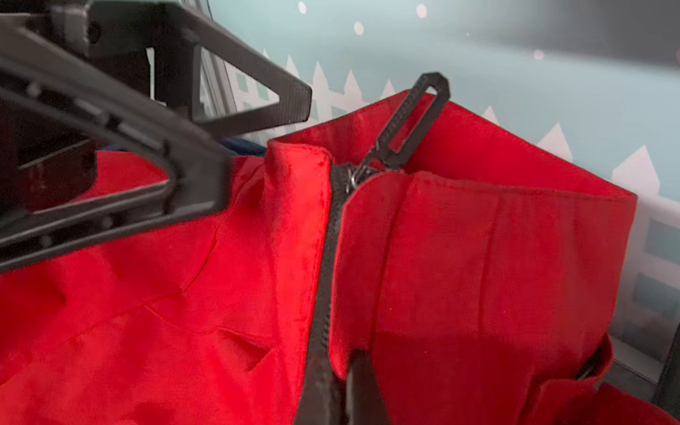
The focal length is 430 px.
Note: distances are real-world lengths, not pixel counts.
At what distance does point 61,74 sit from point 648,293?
1.407 ft

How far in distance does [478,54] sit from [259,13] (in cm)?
34.1

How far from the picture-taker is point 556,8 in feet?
1.004

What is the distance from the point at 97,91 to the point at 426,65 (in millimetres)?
361

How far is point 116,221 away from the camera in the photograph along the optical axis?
126 millimetres

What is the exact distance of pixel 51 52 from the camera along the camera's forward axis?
110mm

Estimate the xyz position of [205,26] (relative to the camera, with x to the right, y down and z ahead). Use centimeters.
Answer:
(-6.5, -8.5, 19.9)

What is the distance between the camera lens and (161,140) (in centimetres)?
11.7

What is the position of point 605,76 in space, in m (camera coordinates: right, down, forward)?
(0.197, -0.095, 0.307)

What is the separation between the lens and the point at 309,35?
52.3cm

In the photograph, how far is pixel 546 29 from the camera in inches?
12.56

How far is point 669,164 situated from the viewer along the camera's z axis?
1.010ft

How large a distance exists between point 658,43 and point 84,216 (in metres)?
0.339

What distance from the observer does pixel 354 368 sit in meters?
0.092

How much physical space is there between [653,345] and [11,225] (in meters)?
0.456

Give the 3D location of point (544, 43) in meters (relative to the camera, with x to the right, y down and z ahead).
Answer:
(0.163, -0.126, 0.325)

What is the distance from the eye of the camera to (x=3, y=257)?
0.405ft
